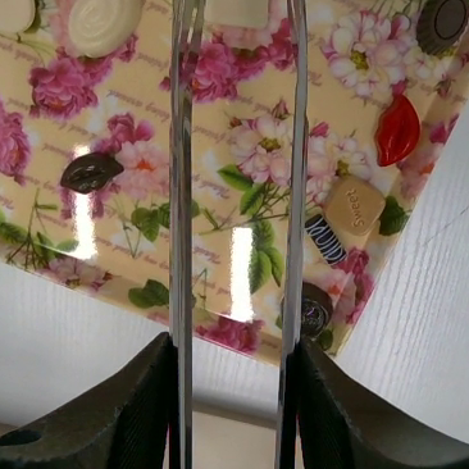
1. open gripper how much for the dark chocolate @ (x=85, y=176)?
1.9 centimeters
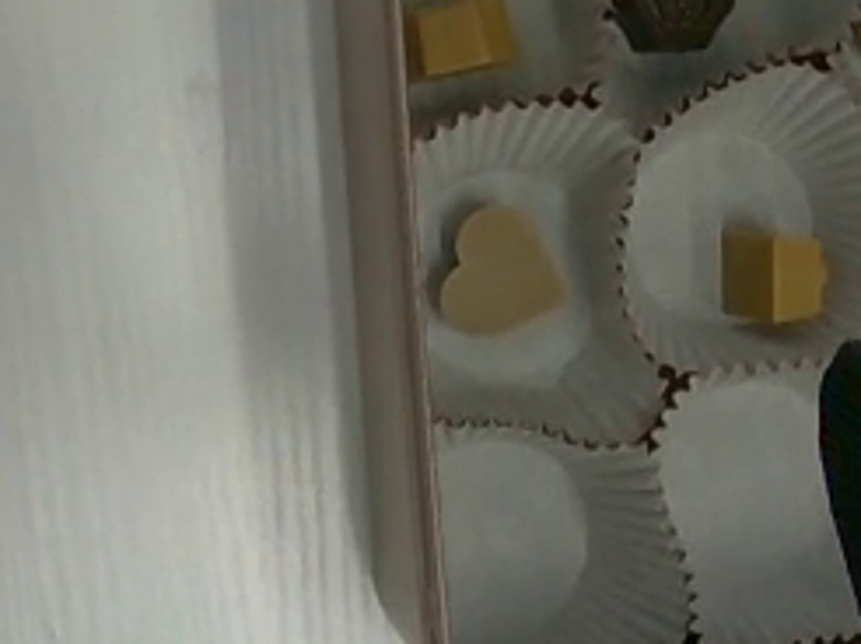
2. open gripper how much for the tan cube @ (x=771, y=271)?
2.4 centimeters
